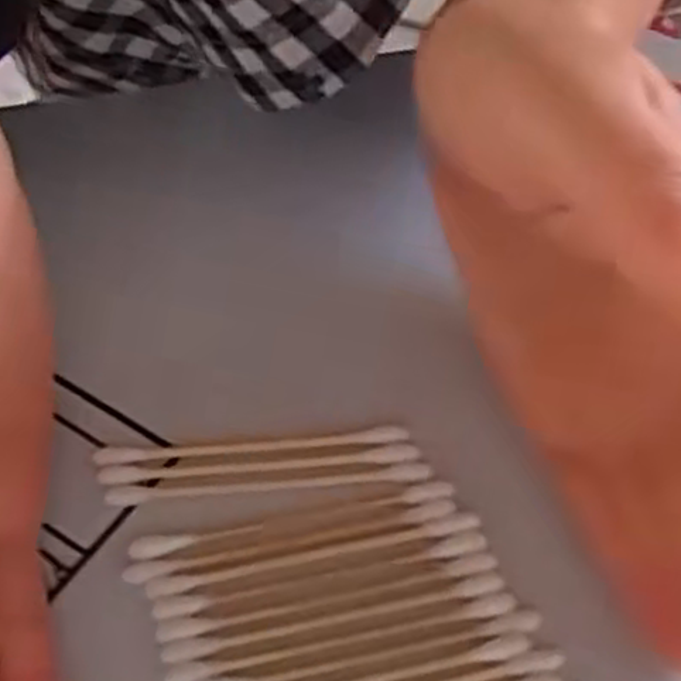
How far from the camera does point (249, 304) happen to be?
29.3cm

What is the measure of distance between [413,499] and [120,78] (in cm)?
15.3

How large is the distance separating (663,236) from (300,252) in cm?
16.3

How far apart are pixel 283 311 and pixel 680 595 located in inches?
5.70

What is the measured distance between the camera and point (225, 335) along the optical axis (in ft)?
0.960

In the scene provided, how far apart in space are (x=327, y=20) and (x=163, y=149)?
80mm

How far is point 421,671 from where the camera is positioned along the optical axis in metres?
0.197

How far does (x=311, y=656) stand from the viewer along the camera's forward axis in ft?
0.656

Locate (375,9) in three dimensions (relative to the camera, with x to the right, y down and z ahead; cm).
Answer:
(0.8, -7.4, 23.5)

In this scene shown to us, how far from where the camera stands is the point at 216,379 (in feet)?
0.958

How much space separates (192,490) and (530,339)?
81 millimetres

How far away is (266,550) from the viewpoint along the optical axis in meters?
0.212

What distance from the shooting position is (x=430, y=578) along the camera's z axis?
0.681 ft

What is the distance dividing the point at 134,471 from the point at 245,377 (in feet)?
0.243

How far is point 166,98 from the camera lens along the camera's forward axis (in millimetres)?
293

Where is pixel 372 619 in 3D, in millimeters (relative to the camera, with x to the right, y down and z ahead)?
(7, 58, 204)

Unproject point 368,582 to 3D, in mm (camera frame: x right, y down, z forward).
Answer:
(6, 51, 208)

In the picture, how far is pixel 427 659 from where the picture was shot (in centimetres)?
19.9
